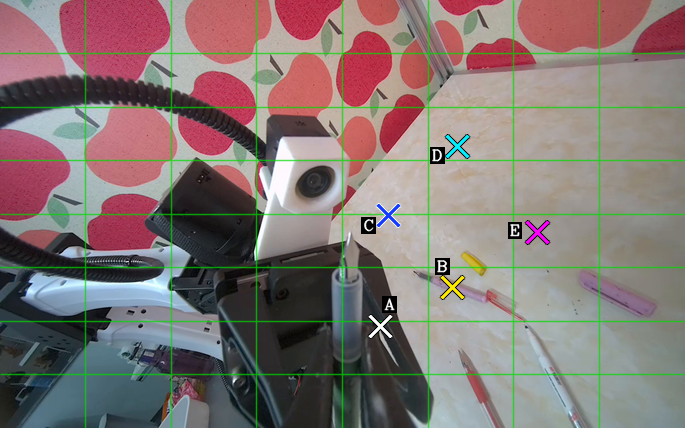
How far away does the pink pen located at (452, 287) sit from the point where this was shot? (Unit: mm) It's 369 mm away.
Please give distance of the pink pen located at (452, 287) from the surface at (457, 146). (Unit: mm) About 300 mm apart.
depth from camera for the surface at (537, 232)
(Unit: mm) It's about 338 mm away.
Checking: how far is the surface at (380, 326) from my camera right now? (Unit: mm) Its depth is about 130 mm.
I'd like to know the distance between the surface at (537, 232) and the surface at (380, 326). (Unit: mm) I'd say 327 mm.
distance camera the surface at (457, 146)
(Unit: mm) I'd say 529 mm.
